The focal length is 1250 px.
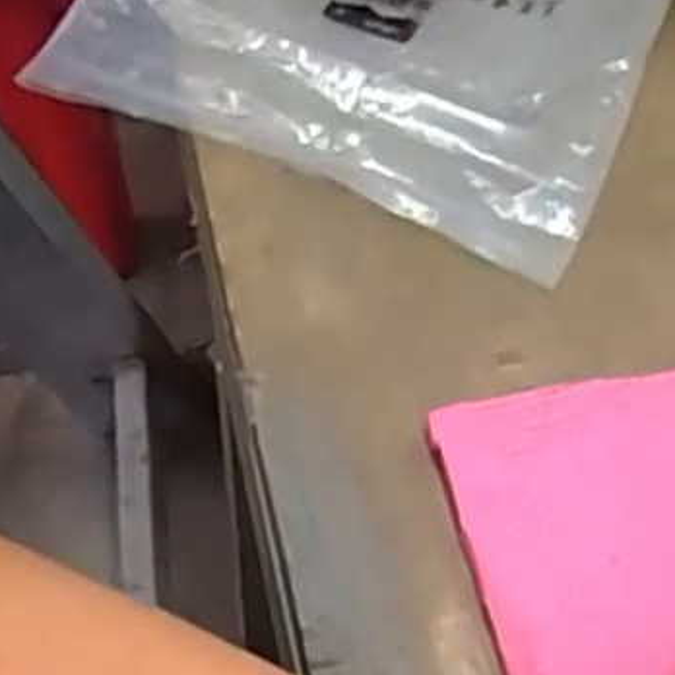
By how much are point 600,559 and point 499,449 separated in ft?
0.159

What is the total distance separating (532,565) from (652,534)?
0.140ft

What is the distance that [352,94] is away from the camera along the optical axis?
1.702 feet

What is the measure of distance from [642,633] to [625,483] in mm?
50

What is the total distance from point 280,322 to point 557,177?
0.128 meters

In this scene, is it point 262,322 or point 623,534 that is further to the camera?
point 262,322

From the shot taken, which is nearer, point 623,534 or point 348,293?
point 623,534

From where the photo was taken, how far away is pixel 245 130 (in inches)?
20.12

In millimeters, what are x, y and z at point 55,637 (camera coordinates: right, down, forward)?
(-73, 78, 336)

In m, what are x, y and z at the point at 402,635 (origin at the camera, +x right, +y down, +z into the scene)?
(0.021, 0.093, 0.402)

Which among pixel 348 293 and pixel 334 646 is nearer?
pixel 334 646

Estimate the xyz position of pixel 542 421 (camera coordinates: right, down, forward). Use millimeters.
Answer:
(70, 29, 430)

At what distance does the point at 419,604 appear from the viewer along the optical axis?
40.8cm

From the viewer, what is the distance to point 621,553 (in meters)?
0.410

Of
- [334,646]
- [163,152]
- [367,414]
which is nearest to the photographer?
[334,646]

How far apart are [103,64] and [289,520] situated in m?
0.215

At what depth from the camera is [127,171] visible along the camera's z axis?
1326 mm

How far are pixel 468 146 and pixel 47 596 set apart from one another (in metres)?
0.253

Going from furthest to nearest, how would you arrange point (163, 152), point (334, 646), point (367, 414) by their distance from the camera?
point (163, 152)
point (367, 414)
point (334, 646)

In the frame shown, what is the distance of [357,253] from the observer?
47.7 centimetres

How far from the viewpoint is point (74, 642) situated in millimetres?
335

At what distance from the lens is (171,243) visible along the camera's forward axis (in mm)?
1262

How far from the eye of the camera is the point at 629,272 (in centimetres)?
48.0
